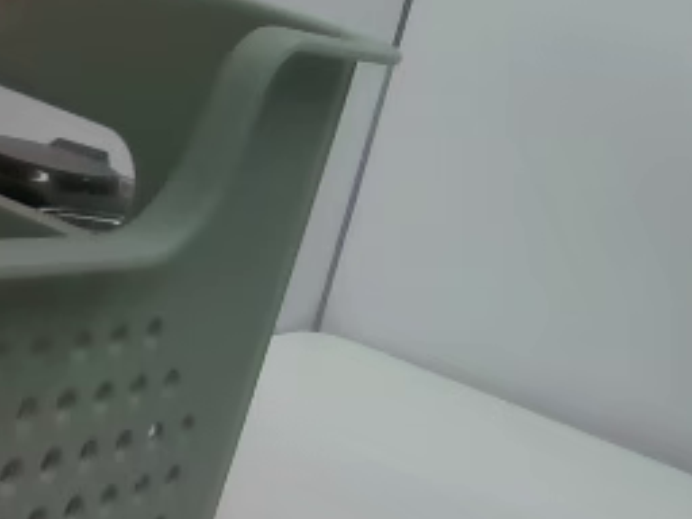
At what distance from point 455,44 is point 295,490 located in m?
0.314

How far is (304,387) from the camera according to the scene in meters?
0.779

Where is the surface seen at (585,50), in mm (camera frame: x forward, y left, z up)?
(834, -122, 107)

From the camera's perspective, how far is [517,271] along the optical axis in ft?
2.821

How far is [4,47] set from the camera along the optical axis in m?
0.390

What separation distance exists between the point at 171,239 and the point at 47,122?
428 millimetres

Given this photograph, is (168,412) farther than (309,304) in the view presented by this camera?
No

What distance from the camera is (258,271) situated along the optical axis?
30.5 centimetres

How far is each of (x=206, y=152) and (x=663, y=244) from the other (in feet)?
1.938

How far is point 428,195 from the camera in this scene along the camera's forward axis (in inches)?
34.46

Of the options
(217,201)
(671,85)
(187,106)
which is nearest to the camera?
(217,201)

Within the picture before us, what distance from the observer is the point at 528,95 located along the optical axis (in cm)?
84.8

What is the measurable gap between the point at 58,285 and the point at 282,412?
493 millimetres

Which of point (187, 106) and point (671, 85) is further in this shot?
point (671, 85)

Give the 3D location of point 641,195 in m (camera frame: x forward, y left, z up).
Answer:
(0.830, -0.151, 0.033)

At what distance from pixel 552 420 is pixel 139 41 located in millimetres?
516

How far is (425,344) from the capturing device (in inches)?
34.78

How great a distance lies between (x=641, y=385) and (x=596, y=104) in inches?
5.79

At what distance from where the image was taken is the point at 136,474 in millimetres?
292

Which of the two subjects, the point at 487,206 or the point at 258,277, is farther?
the point at 487,206

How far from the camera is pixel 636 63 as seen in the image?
82.4 centimetres

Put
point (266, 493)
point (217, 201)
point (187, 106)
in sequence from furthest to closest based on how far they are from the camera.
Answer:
point (266, 493) → point (187, 106) → point (217, 201)

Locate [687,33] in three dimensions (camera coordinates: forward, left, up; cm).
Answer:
(81.3, -17.0, 11.3)
